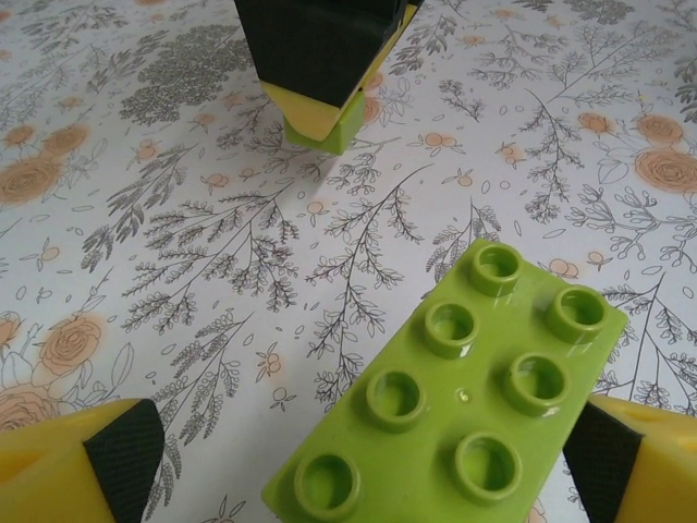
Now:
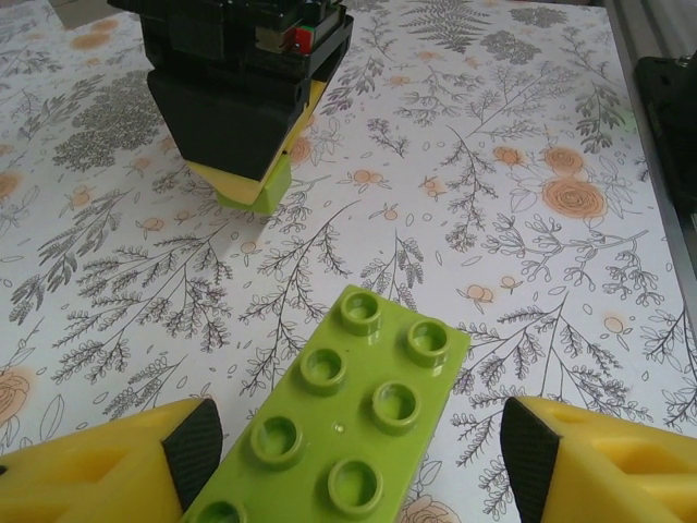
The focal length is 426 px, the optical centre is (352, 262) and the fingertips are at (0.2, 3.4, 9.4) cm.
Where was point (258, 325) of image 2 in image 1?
[326, 287]
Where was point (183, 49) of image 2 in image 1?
out of view
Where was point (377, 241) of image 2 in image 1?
[450, 207]
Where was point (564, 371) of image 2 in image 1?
[661, 357]
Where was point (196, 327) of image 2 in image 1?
[262, 285]
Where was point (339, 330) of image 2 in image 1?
[466, 287]
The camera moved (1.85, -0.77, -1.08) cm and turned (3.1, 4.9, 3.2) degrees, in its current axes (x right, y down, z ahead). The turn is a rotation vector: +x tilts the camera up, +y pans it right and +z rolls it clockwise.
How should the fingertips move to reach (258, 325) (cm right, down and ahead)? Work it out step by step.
Match in image 1: (326, 287)
Lens distortion: small
Without the rotation = (326, 287) rotated by (-3.1, -4.9, -3.2) degrees = (291, 313)
Parallax in x = 291 - 258 = 33 px
Pixels from centre = 291 - 352 = -61 px
Depth = (focal length * move right - pixels from centre * move ahead) / parallax = (426 * 1.85 - (-61) * (-1.08)) / 33 = (788.1 - 65.88) / 33 = 722.22 / 33 = 21.9 cm
Right of the camera = (x - centre x) * depth / focal length = (258 - 352) * 21.9 / 426 = -4.8 cm
Down from the camera = (y - centre y) * depth / focal length = (325 - 262) * 21.9 / 426 = 3.2 cm
Offset = (right, down, depth) - fingertips = (-4.8, 3.2, 21.9) - (0.2, 3.4, 9.4) = (-5.0, -0.2, 12.5) cm
Is that point where the fingertips would close? no
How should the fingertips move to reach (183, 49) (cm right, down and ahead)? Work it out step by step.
Match in image 1: out of view, so can't triangulate
Depth: about 14.1 cm
Right of the camera = (x - centre x) * depth / focal length = (183 - 352) * 14.1 / 426 = -5.6 cm
Down from the camera = (y - centre y) * depth / focal length = (49 - 262) * 14.1 / 426 = -7.0 cm
Offset = (right, down, depth) - fingertips = (-5.6, -7.0, 14.1) - (0.2, 3.4, 9.4) = (-5.8, -10.4, 4.7) cm
Is that point where the fingertips would close? no
